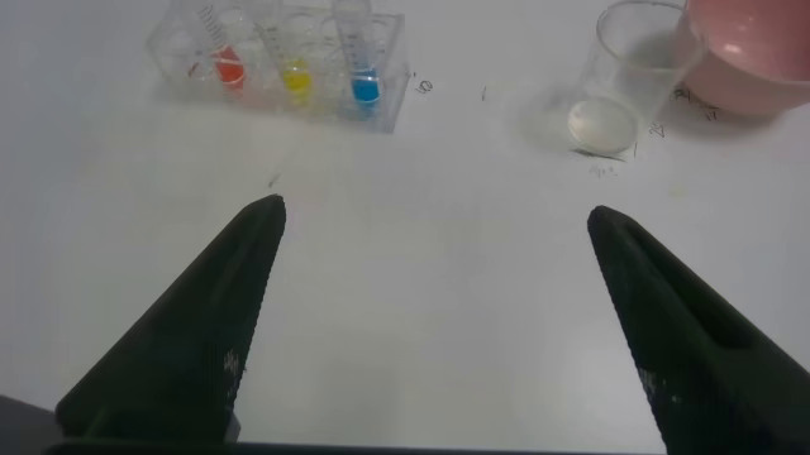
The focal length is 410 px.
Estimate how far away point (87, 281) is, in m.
0.368
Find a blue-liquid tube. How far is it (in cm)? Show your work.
Position in the image: (349, 29)
Edges: (344, 56), (374, 51)
Apparent span = sqrt((374 - 344)^2 + (56 - 51)^2) = 30 px
Real span: about 2.6 cm
Depth = focal length * real span / apparent span = 410 * 2.6 / 30 = 35.5 cm
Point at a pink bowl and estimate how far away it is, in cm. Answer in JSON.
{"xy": [749, 77], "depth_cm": 32.5}
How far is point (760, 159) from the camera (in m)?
0.371
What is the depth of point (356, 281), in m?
0.347
